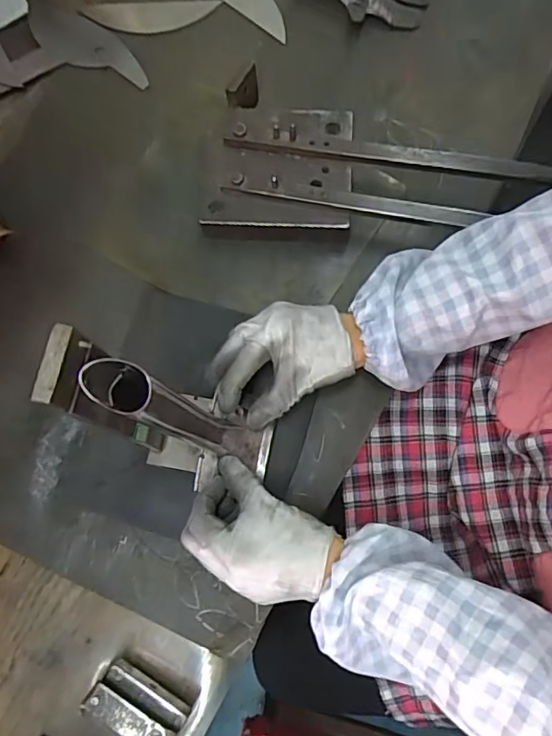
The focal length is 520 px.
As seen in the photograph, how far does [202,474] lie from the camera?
420 millimetres

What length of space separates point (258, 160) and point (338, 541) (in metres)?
0.356

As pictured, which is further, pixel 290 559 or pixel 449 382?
pixel 449 382

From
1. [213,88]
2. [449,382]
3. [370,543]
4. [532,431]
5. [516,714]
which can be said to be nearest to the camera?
[516,714]

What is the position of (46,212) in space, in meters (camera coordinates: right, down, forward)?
(-0.216, -0.146, 0.531)

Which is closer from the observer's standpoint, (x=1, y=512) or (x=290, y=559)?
(x=290, y=559)

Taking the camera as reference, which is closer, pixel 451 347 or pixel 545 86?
pixel 451 347

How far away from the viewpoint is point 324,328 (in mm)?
423

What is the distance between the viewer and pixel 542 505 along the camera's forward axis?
398 millimetres

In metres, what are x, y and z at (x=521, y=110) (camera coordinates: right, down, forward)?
(0.259, -0.268, 0.544)

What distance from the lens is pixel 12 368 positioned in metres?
0.498

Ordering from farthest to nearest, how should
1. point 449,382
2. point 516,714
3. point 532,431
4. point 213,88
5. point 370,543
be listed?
point 213,88 → point 449,382 → point 532,431 → point 370,543 → point 516,714

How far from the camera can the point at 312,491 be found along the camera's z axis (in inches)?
17.82

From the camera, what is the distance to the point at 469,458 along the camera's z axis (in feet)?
1.563

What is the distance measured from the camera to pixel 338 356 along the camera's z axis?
1.390ft

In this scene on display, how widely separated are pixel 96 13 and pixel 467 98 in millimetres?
403

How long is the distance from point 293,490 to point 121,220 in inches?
12.05

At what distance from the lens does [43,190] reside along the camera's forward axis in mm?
536

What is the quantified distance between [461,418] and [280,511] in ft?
0.679

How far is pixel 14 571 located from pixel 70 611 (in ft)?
0.194

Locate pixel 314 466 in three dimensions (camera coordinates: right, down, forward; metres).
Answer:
(0.036, 0.088, 0.458)

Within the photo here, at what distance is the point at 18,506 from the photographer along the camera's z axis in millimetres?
467

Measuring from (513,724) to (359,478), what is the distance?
0.257 m
